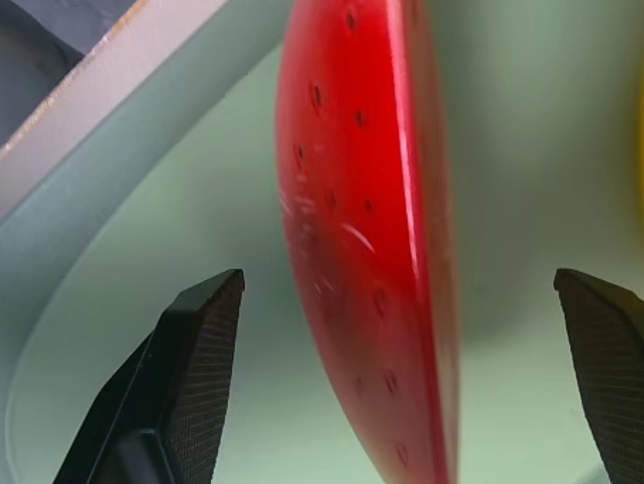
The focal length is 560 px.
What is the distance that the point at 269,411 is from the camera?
0.566 feet

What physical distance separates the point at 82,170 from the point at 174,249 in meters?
0.032

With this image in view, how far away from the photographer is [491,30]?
0.147 metres

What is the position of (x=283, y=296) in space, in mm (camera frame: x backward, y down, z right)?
(-163, 16, -11)

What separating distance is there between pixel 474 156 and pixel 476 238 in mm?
24

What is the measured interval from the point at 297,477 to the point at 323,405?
28 mm

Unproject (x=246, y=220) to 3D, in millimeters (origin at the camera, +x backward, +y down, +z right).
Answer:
(-158, -6, -21)

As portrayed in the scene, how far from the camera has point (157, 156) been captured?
15.3 centimetres

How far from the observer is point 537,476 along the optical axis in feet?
0.593

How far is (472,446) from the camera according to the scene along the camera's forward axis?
6.98 inches

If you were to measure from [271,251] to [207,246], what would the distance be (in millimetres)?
18

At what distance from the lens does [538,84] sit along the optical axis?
15.0 cm

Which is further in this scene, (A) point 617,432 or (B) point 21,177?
(B) point 21,177

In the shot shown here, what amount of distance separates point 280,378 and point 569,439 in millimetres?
98

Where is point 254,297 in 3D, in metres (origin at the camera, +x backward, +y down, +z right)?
(-0.163, 0.016, -0.020)

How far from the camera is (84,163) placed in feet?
0.502

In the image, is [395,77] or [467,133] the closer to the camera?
[395,77]

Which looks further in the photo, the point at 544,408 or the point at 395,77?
the point at 544,408

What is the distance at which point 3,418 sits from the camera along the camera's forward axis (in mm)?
169

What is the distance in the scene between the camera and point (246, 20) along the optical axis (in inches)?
5.75
